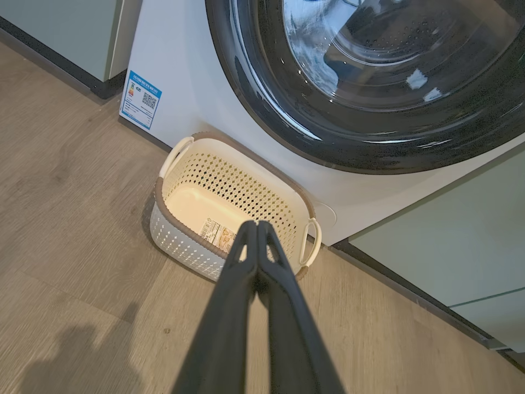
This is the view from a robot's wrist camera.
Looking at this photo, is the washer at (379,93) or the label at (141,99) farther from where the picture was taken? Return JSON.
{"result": "label"}

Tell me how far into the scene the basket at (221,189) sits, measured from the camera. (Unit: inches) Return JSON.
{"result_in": 23.5}

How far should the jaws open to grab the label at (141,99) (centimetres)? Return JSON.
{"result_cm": 7.3}

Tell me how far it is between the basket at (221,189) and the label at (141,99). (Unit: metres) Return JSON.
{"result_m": 0.244}

